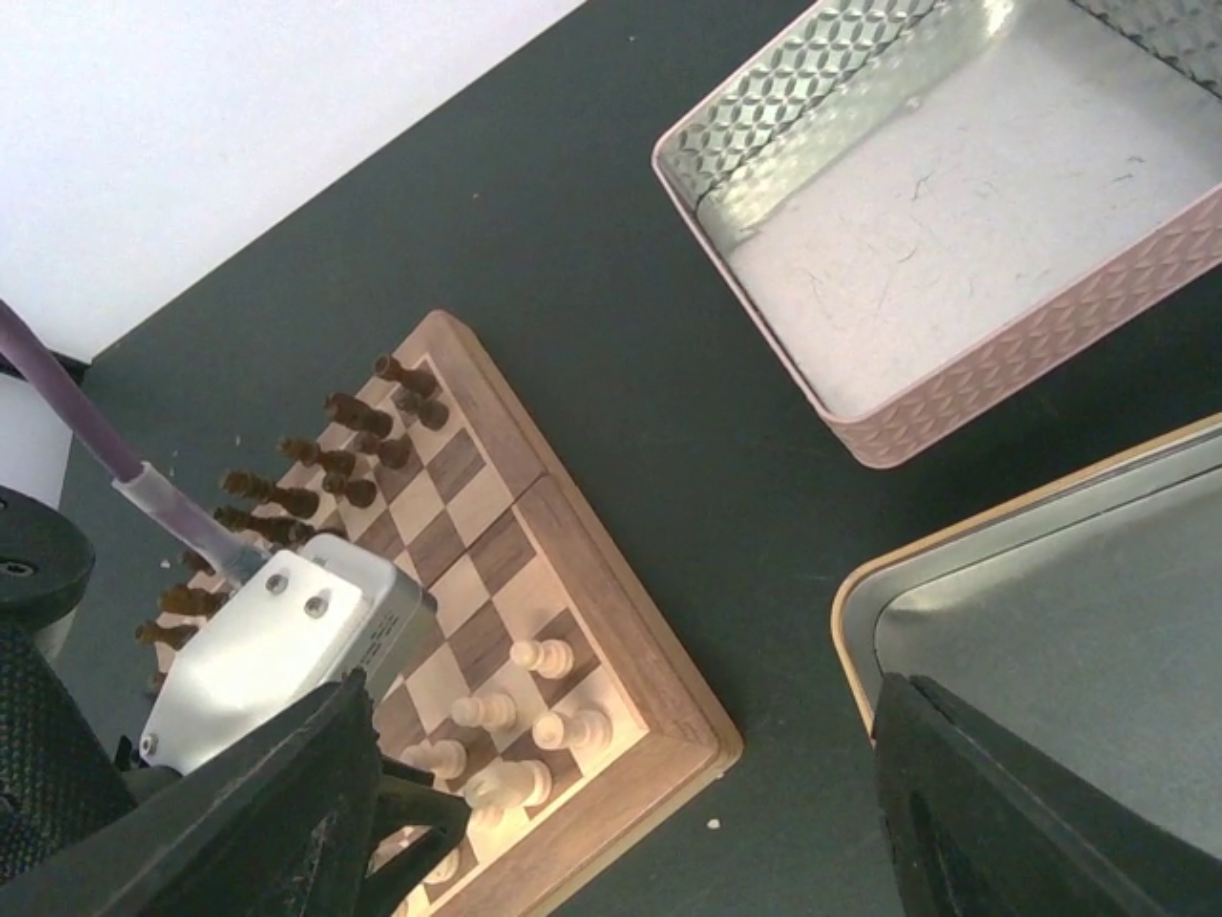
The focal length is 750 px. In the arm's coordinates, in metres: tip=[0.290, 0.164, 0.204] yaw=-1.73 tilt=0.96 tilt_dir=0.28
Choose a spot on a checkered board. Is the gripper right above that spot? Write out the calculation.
Checkered board: at (485, 520)
Spot straight below the gripper: (921, 746)
Gap right in the image ≈ -0.176 m
Gap up in the image ≈ 0.100 m
Image right, in the arm's axes = (cos(yaw), sin(yaw)) = (cos(-1.73), sin(-1.73)) = (-0.159, -0.987)
Image up, in the arm's axes = (-sin(yaw), cos(yaw)) = (0.987, -0.159)
Move = gap right × image right + gap up × image up = -0.176 × (-0.159, -0.987) + 0.100 × (0.987, -0.159) = (0.127, 0.158) m
Goal = tip + move = (0.290, 0.164) + (0.127, 0.158) = (0.417, 0.322) m
Distance to move = √(0.127² + 0.158²) = 0.203 m
Lined up (within 0.02 m)? 0.203 ≥ 0.02, so no
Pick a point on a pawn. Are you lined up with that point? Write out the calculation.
Pawn: at (548, 658)
Spot straight below the gripper: (921, 746)
Gap right in the image ≈ -0.132 m
Gap up in the image ≈ 0.034 m
Image right, in the arm's axes = (cos(yaw), sin(yaw)) = (cos(-1.73), sin(-1.73)) = (-0.159, -0.987)
Image up, in the arm's axes = (-sin(yaw), cos(yaw)) = (0.987, -0.159)
Move = gap right × image right + gap up × image up = -0.132 × (-0.159, -0.987) + 0.034 × (0.987, -0.159) = (0.055, 0.125) m
Goal = tip + move = (0.290, 0.164) + (0.055, 0.125) = (0.345, 0.289) m
Distance to move = √(0.055² + 0.125²) = 0.137 m
Lined up (within 0.02 m)? 0.137 ≥ 0.02, so no
